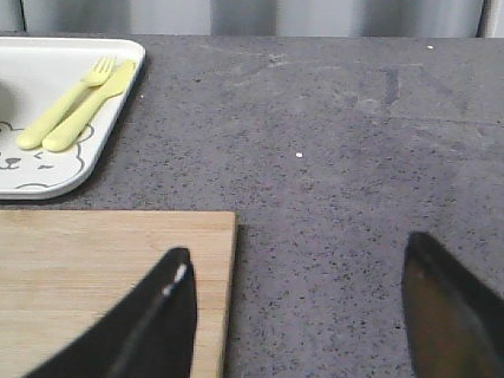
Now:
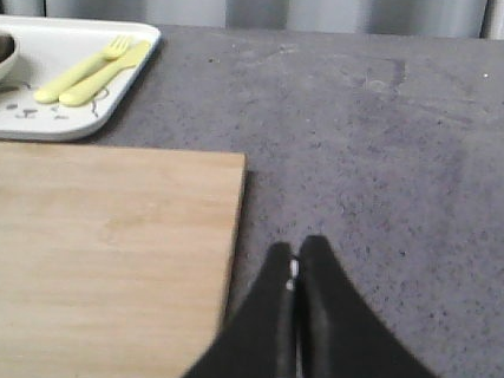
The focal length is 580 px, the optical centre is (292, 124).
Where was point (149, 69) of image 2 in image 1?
[134, 95]
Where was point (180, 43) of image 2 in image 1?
[165, 58]
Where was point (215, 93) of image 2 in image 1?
[203, 125]
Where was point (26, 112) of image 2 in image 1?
[9, 162]
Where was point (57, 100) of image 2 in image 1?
[40, 146]
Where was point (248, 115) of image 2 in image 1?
[238, 151]
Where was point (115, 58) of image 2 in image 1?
[99, 85]
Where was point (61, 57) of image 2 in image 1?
[43, 85]
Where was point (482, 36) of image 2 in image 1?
[478, 33]
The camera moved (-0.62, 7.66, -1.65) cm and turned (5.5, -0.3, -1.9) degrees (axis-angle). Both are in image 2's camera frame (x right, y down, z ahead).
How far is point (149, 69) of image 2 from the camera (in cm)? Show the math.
Match in image 1: (134, 95)
Lens distortion: small
With the camera's turn undone = (134, 95) rotated by (-5.5, 0.3, 1.9) degrees = (137, 146)
Disparity in y = 146 - 69 = 77 px
Pixels from centre = 146 - 124 = 22 px
Depth = (focal length · move down - pixels from centre · move ahead) / disparity = (580 · 7.66 - 22 · (-1.65)) / 77 = (4442.8 - (-36.3)) / 77 = 4479.1 / 77 = 58.2 cm
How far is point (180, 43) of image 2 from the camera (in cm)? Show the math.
Match in image 1: (165, 58)
Lens distortion: small
With the camera's turn undone = (165, 58) rotated by (-5.5, 0.3, 1.9) degrees = (170, 110)
Disparity in y = 110 - 43 = 67 px
Pixels from centre = 110 - 124 = -14 px
Depth = (focal length · move down - pixels from centre · move ahead) / disparity = (580 · 7.66 - (-14) · (-1.65)) / 67 = (4442.8 - 23.1) / 67 = 4419.7 / 67 = 66.0 cm
